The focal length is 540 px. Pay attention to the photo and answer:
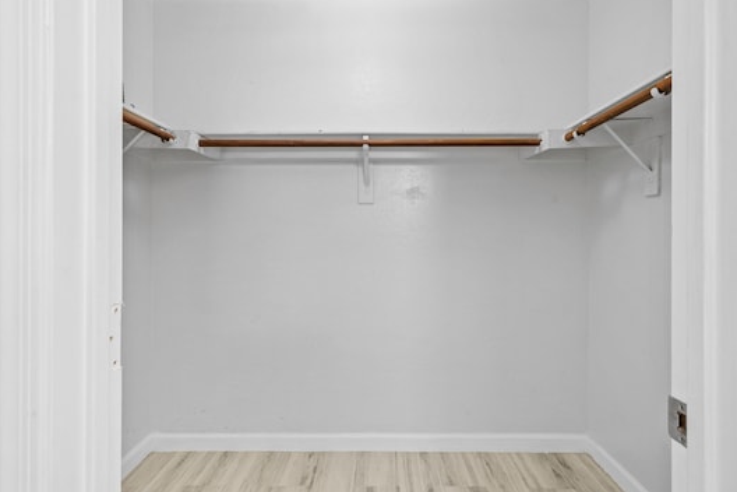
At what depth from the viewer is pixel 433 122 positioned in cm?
272

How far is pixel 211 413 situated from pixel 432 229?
144cm

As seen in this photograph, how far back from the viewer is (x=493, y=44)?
269 cm

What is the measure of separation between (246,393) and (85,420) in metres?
2.28

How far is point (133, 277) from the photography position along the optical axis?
8.32 feet

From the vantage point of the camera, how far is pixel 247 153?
107 inches

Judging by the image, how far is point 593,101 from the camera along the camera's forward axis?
2629 mm

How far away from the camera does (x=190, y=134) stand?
2.31 m

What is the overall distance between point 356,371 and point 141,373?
104cm

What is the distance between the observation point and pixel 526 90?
8.86 feet

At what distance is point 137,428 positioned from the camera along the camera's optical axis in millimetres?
2601

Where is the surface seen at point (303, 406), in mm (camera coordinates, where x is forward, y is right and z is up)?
(2769, -327, -806)

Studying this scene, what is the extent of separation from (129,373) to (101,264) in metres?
2.15

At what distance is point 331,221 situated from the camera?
2.75 meters

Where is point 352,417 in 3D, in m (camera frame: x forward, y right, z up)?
(2.77, -0.08, -0.86)

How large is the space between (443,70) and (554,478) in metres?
1.97

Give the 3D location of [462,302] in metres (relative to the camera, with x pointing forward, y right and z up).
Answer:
(2.75, 0.48, -0.28)

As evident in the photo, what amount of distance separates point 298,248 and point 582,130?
144 cm
